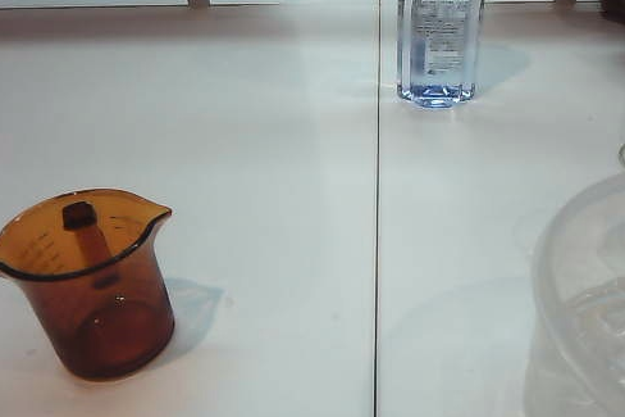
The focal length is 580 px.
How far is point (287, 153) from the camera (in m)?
0.397
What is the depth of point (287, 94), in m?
0.471
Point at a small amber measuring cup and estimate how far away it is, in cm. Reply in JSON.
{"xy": [77, 252], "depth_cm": 25.5}
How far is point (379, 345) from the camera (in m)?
0.261
